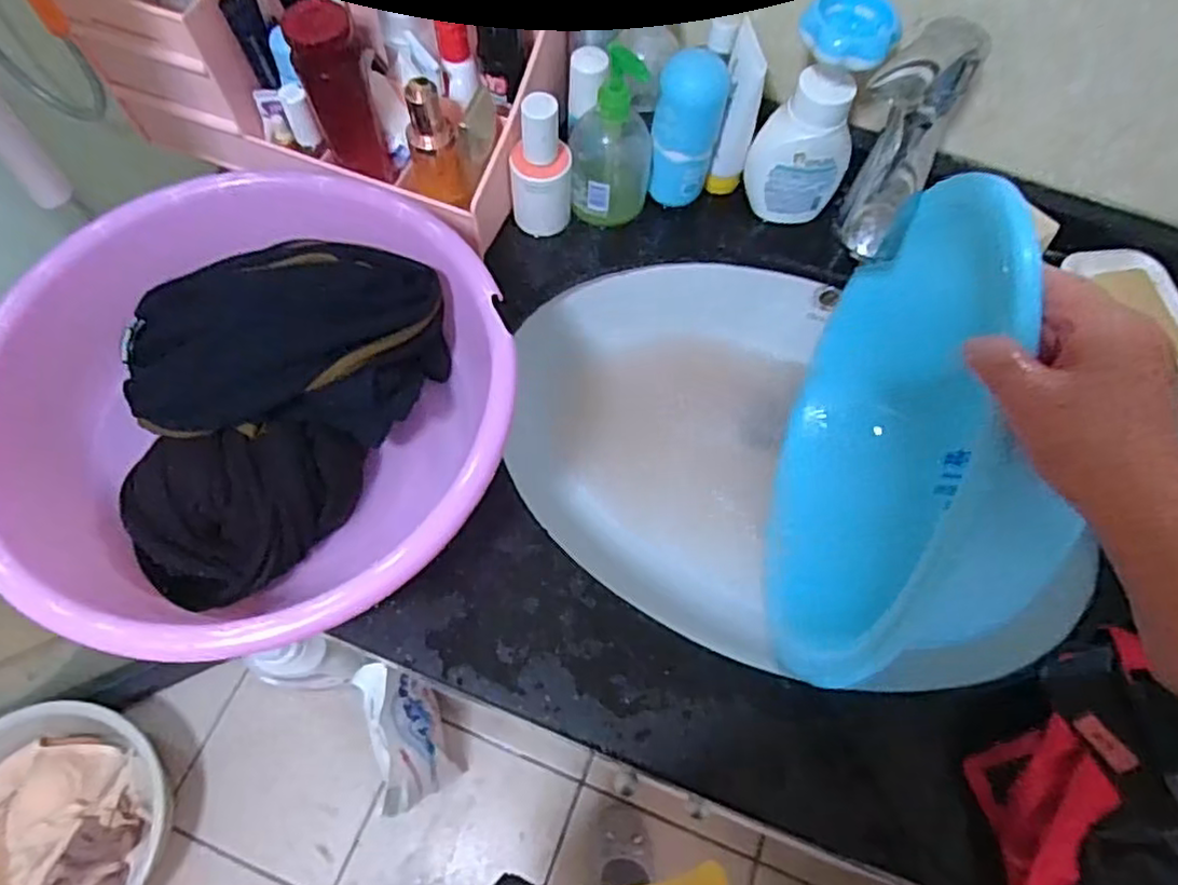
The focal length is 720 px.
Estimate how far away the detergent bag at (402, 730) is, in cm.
103.3
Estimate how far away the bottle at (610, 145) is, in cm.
59.4
